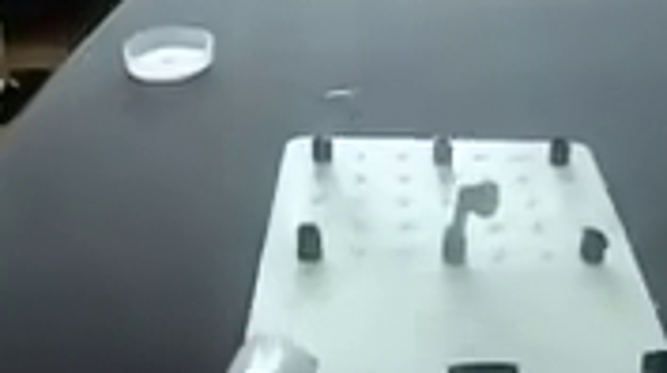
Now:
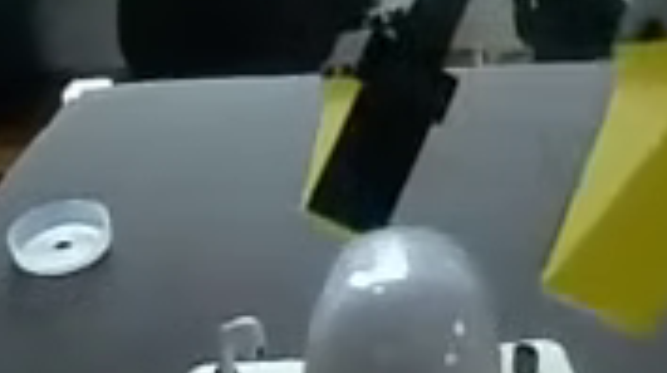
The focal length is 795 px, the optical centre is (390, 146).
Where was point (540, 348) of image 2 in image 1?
[572, 146]
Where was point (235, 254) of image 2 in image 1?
[321, 76]
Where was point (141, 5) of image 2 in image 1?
out of view
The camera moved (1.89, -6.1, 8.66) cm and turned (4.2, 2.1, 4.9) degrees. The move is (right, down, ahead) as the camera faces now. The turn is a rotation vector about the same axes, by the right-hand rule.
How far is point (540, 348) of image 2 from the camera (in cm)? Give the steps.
Same point in image 1: (572, 146)
Lens distortion: too large to triangulate
Estimated depth ≈ 32.4 cm
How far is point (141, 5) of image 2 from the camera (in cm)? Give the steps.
Same point in image 1: out of view, so can't triangulate
Estimated depth ≈ 166.9 cm
